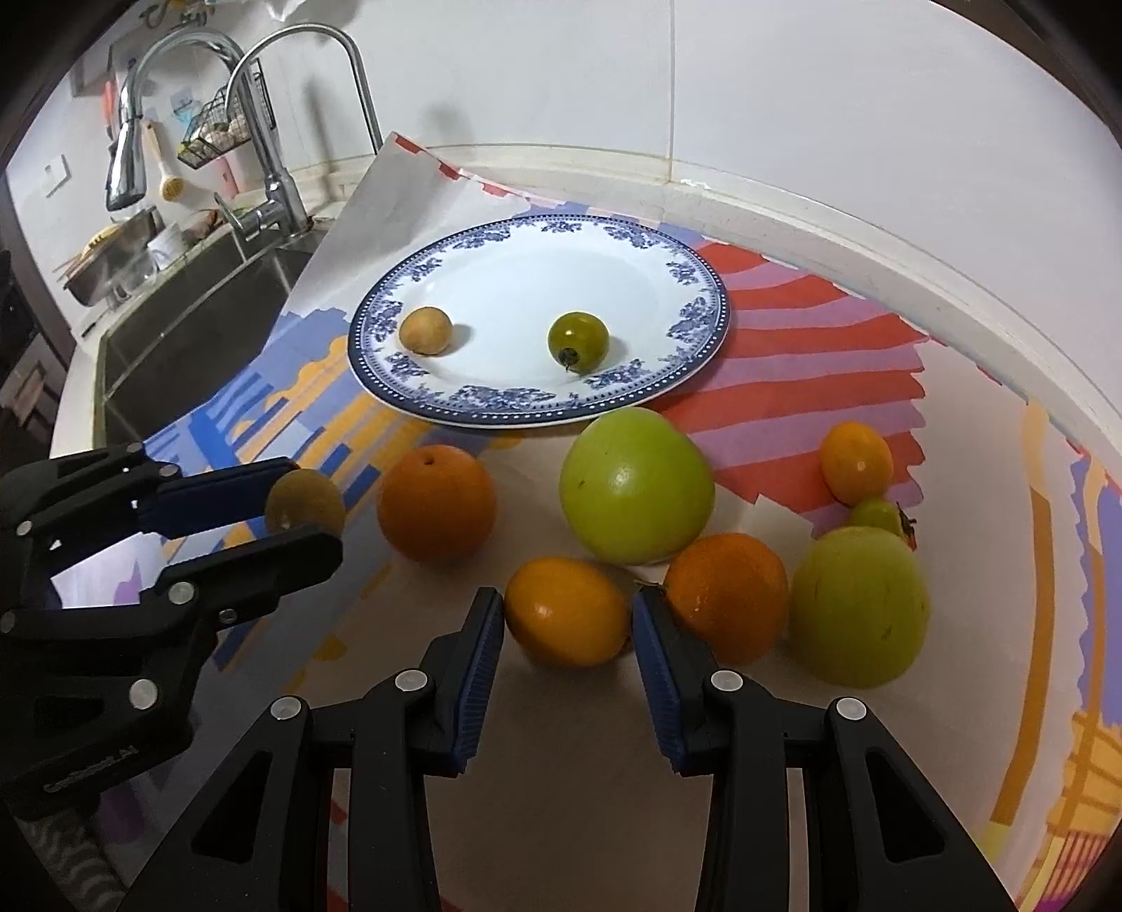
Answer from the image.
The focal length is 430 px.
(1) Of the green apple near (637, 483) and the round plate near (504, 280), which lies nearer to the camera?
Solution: The green apple.
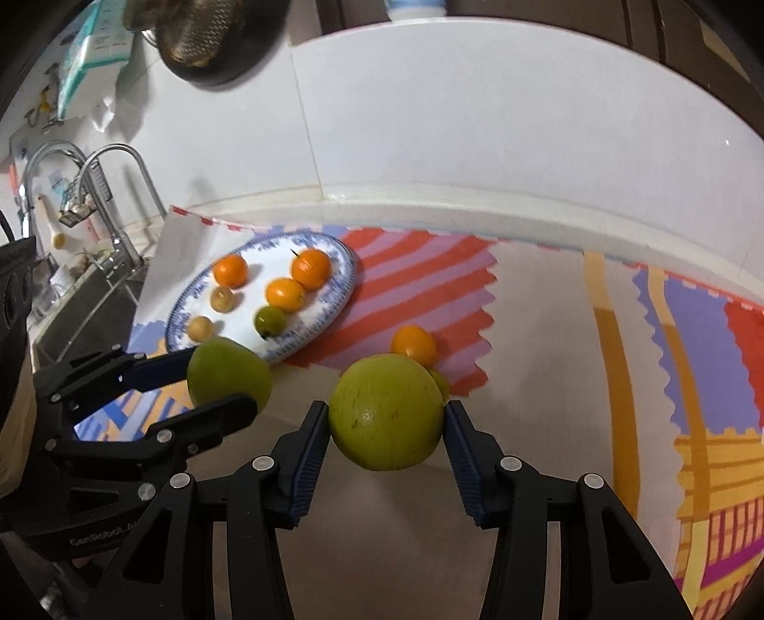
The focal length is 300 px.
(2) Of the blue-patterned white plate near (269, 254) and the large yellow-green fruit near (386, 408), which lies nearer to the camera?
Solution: The large yellow-green fruit.
